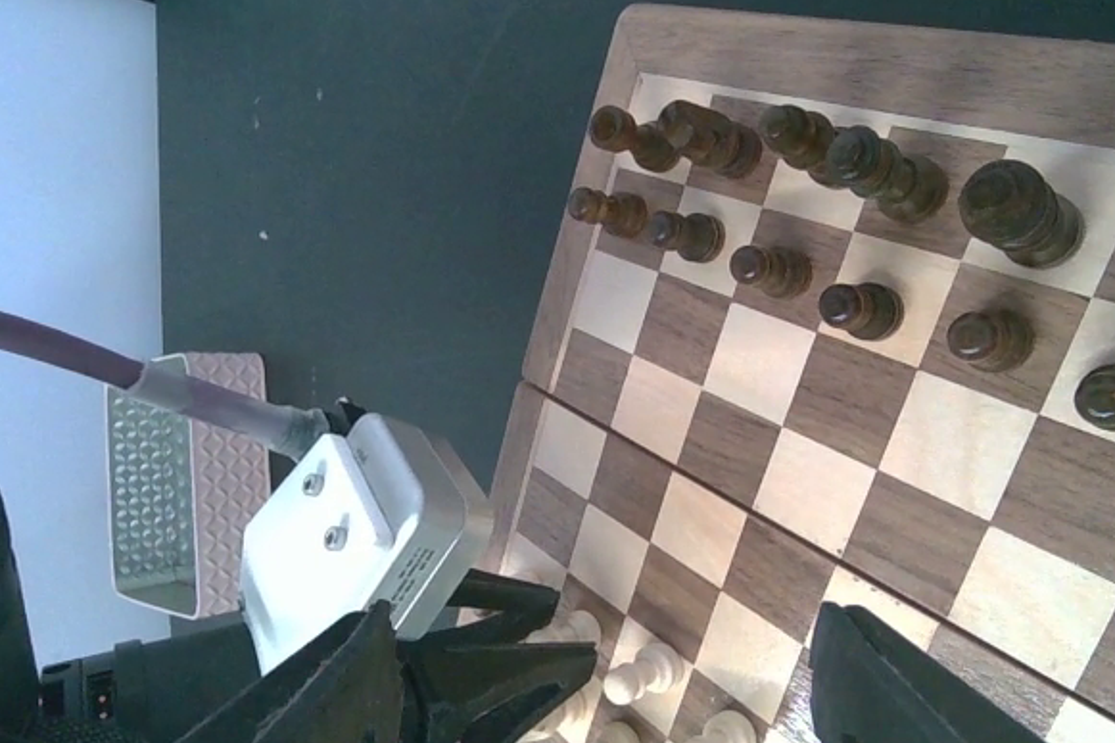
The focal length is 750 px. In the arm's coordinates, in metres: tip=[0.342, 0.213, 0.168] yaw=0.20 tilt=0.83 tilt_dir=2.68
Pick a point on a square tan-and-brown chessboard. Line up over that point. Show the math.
Square tan-and-brown chessboard: pixel (726, 465)
Where the gripper would land: (935, 519)
Error right in the image ≈ -0.063 m
Error up in the image ≈ 0.010 m
Image right, in the arm's axes = (cos(yaw), sin(yaw)) = (cos(0.20), sin(0.20)) = (0.980, 0.199)
Image up, in the arm's axes = (-sin(yaw), cos(yaw)) = (-0.199, 0.980)
Move = error right * image right + error up * image up = -0.063 * (0.980, 0.199) + 0.010 * (-0.199, 0.980) = (-0.064, -0.003) m
Goal = tip + move = (0.342, 0.213) + (-0.064, -0.003) = (0.278, 0.210) m
Length of the move = sqrt((-0.064)^2 + (-0.003)^2) = 0.064 m
Lined up already (within 0.02 m)? 0.064 >= 0.02, so no
